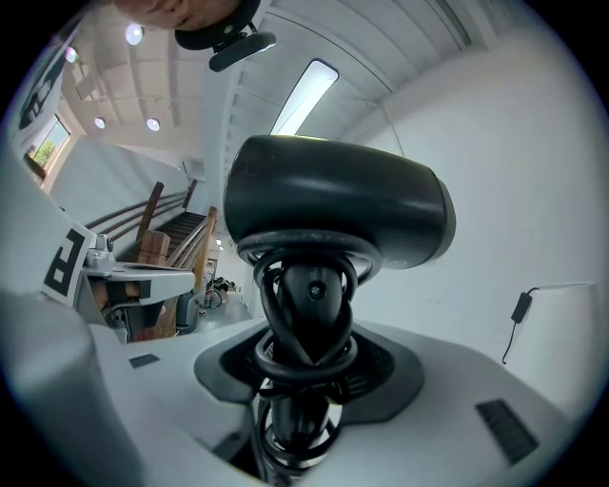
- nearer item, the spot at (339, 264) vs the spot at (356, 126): the spot at (339, 264)
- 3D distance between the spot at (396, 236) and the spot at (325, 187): 0.050 meters
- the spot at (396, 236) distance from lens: 0.077 meters
